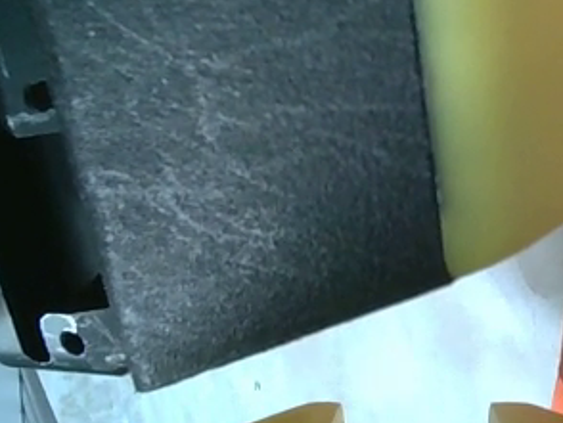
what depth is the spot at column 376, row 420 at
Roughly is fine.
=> 15 centimetres
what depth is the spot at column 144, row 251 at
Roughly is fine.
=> 6 centimetres
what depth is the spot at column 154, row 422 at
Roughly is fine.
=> 30 centimetres
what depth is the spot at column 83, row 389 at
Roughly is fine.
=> 41 centimetres
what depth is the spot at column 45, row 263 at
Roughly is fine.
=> 8 centimetres
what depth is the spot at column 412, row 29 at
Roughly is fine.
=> 5 centimetres
